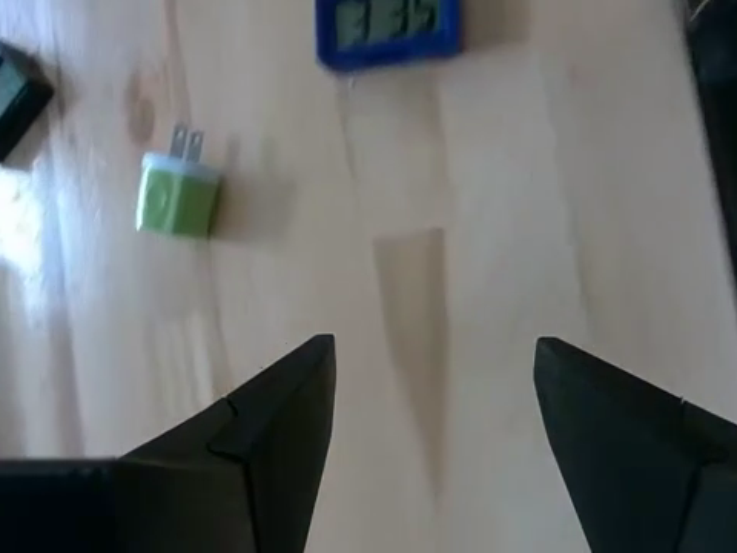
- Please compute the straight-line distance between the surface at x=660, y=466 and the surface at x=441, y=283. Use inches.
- Best guess: 5.9 inches.
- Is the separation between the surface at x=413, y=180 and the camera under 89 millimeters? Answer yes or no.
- no
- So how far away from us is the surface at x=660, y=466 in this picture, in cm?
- I'd estimate 6.2 centimeters.
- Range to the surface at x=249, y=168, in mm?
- I'd estimate 243 millimeters.
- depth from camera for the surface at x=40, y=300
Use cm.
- It's about 28.7 centimeters away.
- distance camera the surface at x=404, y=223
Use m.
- Close to 0.216 meters.
